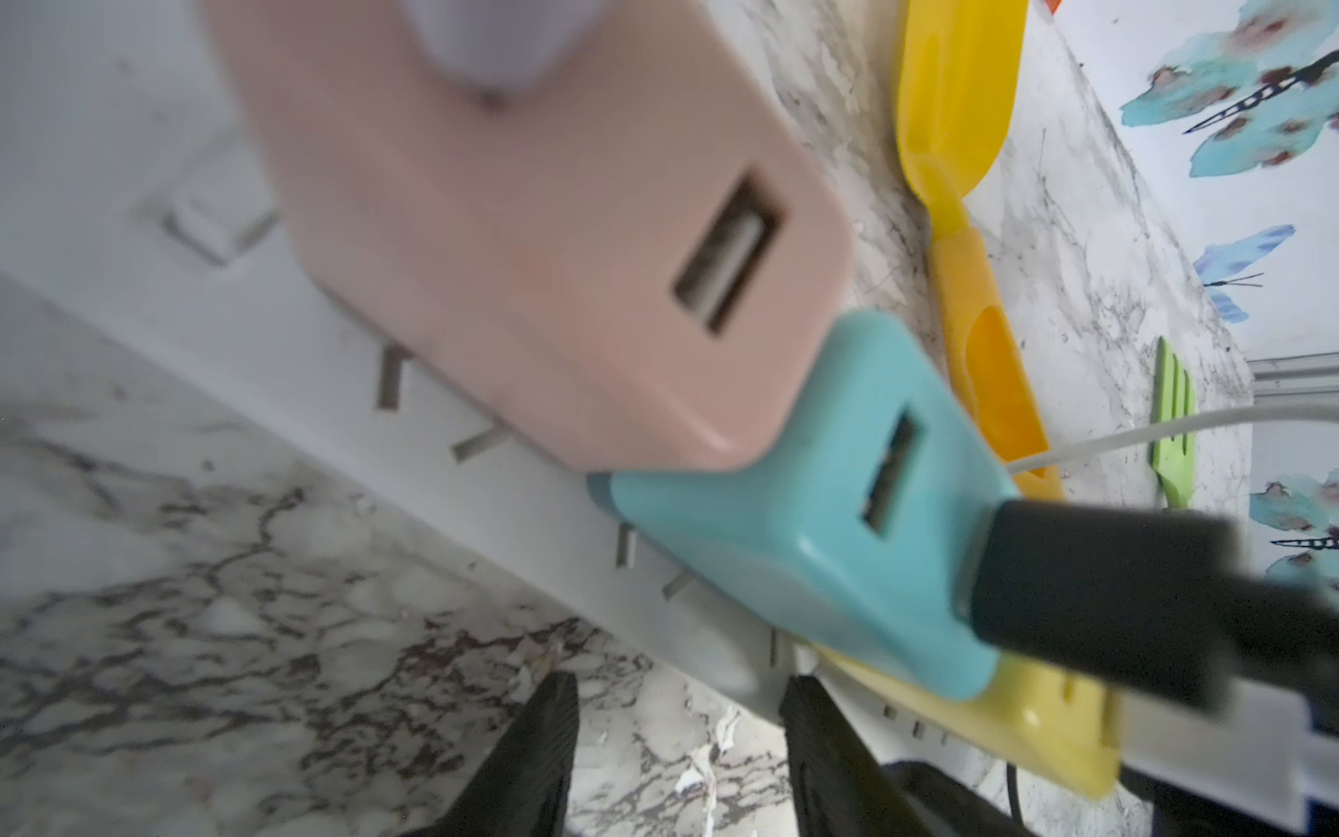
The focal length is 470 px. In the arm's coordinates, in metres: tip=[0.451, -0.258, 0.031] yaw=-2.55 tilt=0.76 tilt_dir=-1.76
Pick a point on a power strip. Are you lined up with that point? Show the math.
Power strip: at (217, 304)
Where the gripper would land if it went straight down: (636, 661)
Gap right in the image ≈ -0.072 m
Gap up in the image ≈ 0.068 m
Image right, in the arm's axes = (cos(yaw), sin(yaw)) = (cos(-2.55), sin(-2.55)) = (-0.830, -0.558)
Image up, in the arm's axes = (-sin(yaw), cos(yaw)) = (0.558, -0.830)
Move = gap right · image right + gap up · image up = -0.072 · (-0.830, -0.558) + 0.068 · (0.558, -0.830) = (0.098, -0.016) m
Goal = tip + move = (0.451, -0.258) + (0.098, -0.016) = (0.549, -0.274) m
Distance to move = √(0.098² + (-0.016)²) = 0.099 m
Lined up (within 0.02 m)? 0.099 ≥ 0.02, so no
